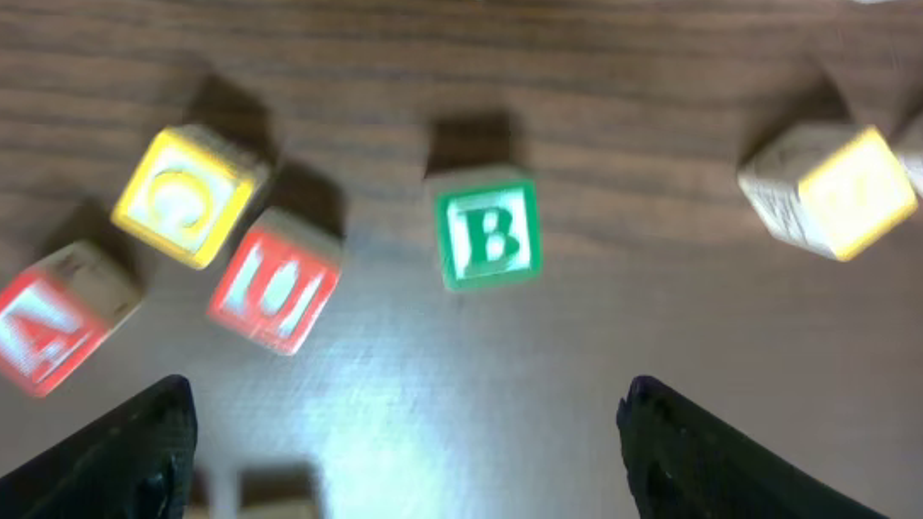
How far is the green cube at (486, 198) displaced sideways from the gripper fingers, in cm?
2.4 cm to the right

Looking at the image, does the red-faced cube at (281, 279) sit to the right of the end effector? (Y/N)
N

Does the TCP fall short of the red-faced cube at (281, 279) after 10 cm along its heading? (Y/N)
N

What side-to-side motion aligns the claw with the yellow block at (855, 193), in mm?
138 mm to the right

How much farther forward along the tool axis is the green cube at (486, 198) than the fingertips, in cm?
About 7.5 cm

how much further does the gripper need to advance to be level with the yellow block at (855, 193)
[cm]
About 8.2 cm

